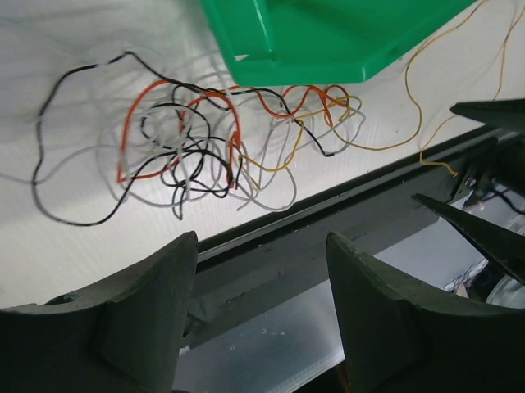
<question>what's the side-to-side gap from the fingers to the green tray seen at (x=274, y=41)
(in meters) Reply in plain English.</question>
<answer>Estimate: 0.006 meters to the right.</answer>
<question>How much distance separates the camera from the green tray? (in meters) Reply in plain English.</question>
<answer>I'd say 0.144 meters.</answer>
